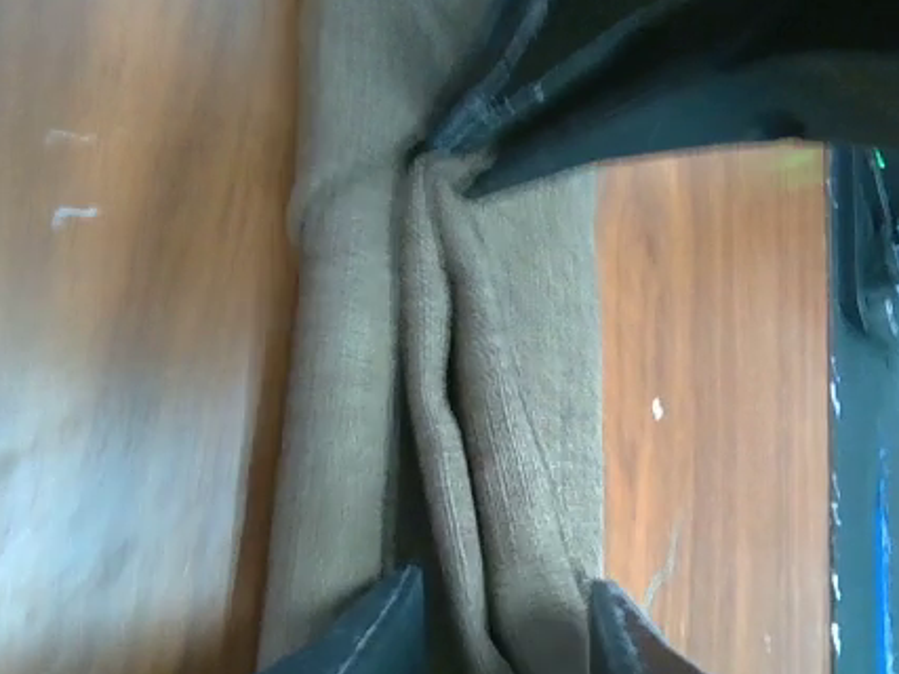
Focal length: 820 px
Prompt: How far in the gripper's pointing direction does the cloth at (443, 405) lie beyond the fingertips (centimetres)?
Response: 3.4 cm

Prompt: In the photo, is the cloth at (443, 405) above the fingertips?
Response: Yes

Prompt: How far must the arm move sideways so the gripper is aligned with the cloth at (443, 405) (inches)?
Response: Left 0.5 in

